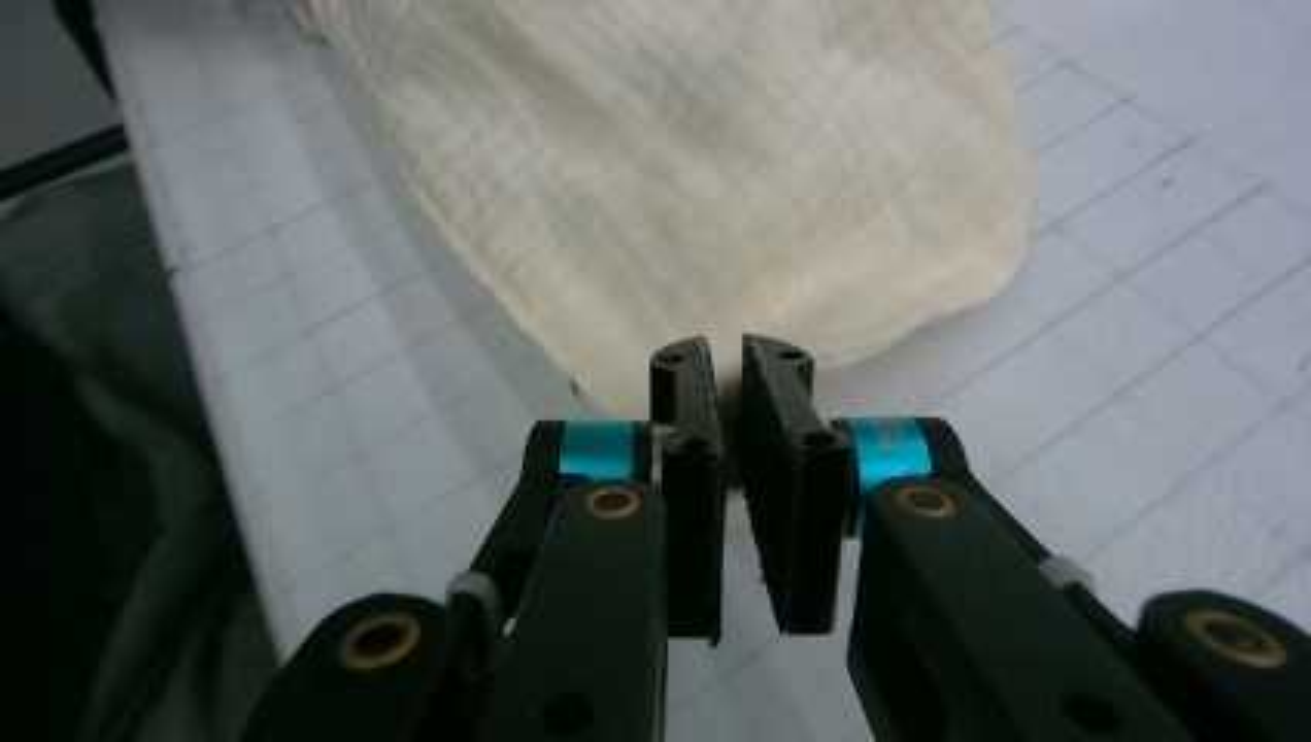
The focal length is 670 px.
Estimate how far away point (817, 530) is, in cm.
7.6
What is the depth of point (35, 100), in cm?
122.5
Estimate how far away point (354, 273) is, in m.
0.172
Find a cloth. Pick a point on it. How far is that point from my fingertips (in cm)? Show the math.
Where the fingertips would meet: pixel (707, 409), depth: about 11.2 cm
Cloth: pixel (697, 153), depth: about 16.1 cm
Ahead = object depth - fingertip depth = 16.1 - 11.2 = 4.9 cm
Right of the fingertips: about 0.1 cm
Down from the fingertips: about -5.8 cm
Distance = sqrt(ahead^2 + right^2 + down^2) = sqrt(4.9^2 + 0.1^2 + (-5.8)^2) = 7.6 cm
